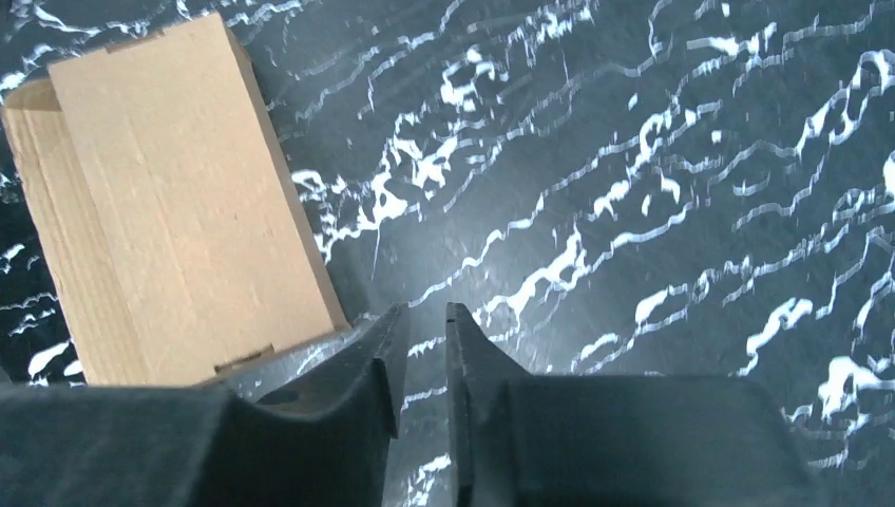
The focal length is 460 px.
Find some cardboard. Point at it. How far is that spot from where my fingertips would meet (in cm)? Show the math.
Where the fingertips would meet: at (424, 312), depth ≈ 14.9 cm
Cardboard: at (194, 285), depth ≈ 22.4 cm
Ahead = object depth - fingertip depth = 22.4 - 14.9 = 7.5 cm
Right of the fingertips ≈ -11.7 cm
Down from the fingertips ≈ -0.4 cm
Straight-line distance = sqrt(ahead^2 + right^2 + down^2) = sqrt(7.5^2 + (-11.7)^2 + (-0.4)^2) = 13.9 cm
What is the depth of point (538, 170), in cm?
29.1
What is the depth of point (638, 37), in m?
0.304
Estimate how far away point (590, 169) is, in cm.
29.2
